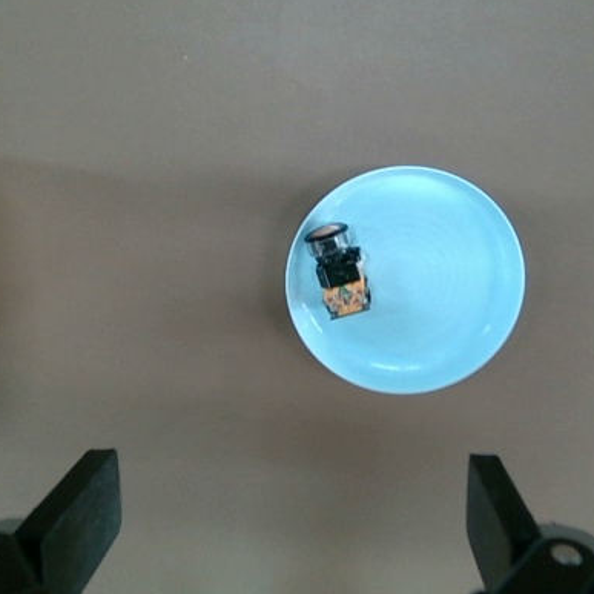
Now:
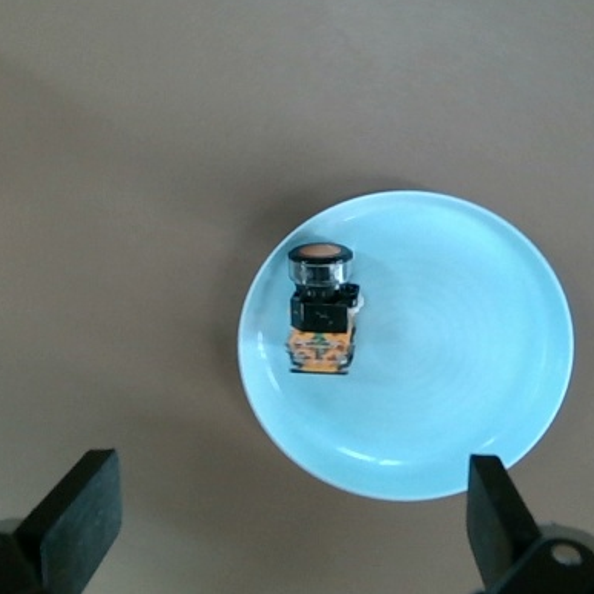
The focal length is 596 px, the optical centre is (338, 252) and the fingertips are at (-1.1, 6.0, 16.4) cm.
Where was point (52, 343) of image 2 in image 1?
[159, 350]
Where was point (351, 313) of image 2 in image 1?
[359, 266]
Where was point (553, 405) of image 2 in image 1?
[519, 297]
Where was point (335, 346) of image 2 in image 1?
[355, 291]
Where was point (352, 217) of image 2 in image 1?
[340, 200]
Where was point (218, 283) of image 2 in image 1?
[262, 272]
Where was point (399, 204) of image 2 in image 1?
[370, 182]
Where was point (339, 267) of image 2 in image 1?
[341, 237]
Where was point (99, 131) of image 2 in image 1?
[147, 195]
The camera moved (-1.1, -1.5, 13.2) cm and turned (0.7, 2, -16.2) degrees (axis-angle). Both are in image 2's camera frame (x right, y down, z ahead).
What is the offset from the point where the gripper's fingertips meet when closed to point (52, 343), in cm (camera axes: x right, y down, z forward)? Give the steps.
Match in image 1: (159, 350)
Lens distortion: small
Without the rotation = (159, 350) rotated by (-0.7, -2, 16.2) degrees = (114, 301)
Disparity in x = 114 - 52 = 62 px
Pixels from centre = 114 - 338 = -224 px
Depth = (focal length * move right - pixels from centre * move ahead) / disparity = (596 * (-1.1) - (-224) * 13.2) / 62 = (-655.6 - (-2956.8)) / 62 = 2301.2 / 62 = 37.1 cm
Right of the camera = (x - centre x) * depth / focal length = (52 - 338) * 37.1 / 596 = -17.8 cm
Down from the camera = (y - centre y) * depth / focal length = (343 - 252) * 37.1 / 596 = 5.7 cm
Offset = (right, down, depth) - fingertips = (-17.8, 5.7, 37.1) - (-1.1, 6.0, 16.4) = (-16.7, -0.3, 20.7) cm
Between the fingers? no
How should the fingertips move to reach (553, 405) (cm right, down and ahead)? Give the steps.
Match in image 1: (519, 297)
Lens distortion: small
Without the rotation = (519, 297) rotated by (-0.7, -2, 16.2) degrees = (477, 349)
Disparity in x = 477 - 553 = -76 px
Pixels from centre = 477 - 338 = 139 px
Depth = (focal length * move right - pixels from centre * move ahead) / disparity = (596 * (-1.1) - 139 * 13.2) / (-76) = (-655.6 - 1834.8) / (-76) = -2490.4 / (-76) = 32.8 cm
Right of the camera = (x - centre x) * depth / focal length = (553 - 338) * 32.8 / 596 = 11.8 cm
Down from the camera = (y - centre y) * depth / focal length = (405 - 252) * 32.8 / 596 = 8.4 cm
Offset = (right, down, depth) - fingertips = (11.8, 8.4, 32.8) - (-1.1, 6.0, 16.4) = (12.9, 2.4, 16.4) cm
Between the fingers? no
